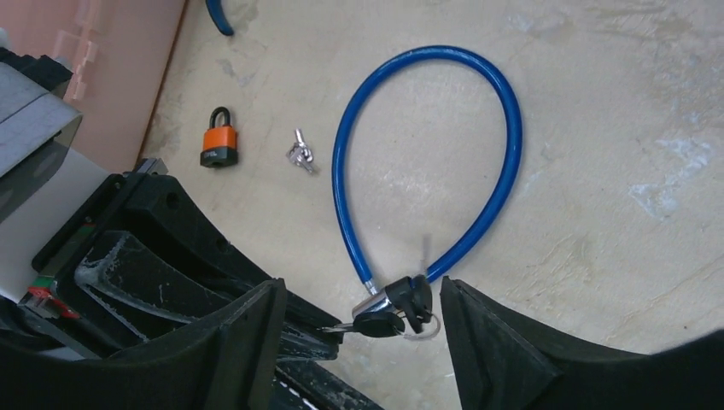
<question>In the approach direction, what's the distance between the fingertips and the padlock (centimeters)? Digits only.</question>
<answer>27.3</answer>
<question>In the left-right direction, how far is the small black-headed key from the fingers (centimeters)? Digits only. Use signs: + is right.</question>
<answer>+0.7</answer>
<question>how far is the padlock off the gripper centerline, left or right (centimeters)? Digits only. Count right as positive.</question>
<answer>-16.4</answer>
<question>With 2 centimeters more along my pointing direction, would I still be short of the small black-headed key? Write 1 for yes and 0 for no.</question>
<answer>0</answer>
